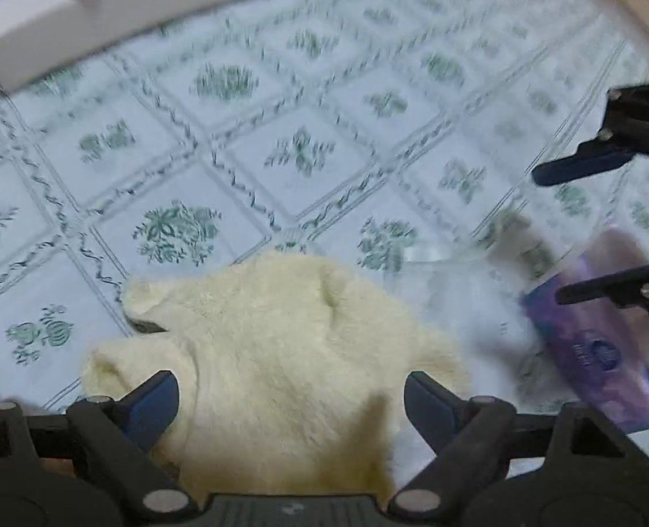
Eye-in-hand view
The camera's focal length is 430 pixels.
> distance from camera to point [382, 11]? Measure in m. Roughly is fine.
About 0.39 meters.
> Tell me the distance from the viewpoint to point [331, 163]. Measure in m. Roughly is fine.
About 0.29 meters.
> Along the viewing direction, how far away is point [388, 195]? Measure in m. Roughly is fine.
About 0.29 meters.
> From where this photo was taken, how far away is point [523, 201]? Measure in m. Roughly is fine.
About 0.33 meters.
> Tell me the distance between the camera and point [28, 349]. Measure in m. Roughly is fine.
About 0.18 meters.
> How far back from the lens is point [52, 145]? Measure in m. Roughly is fine.
About 0.24 meters.
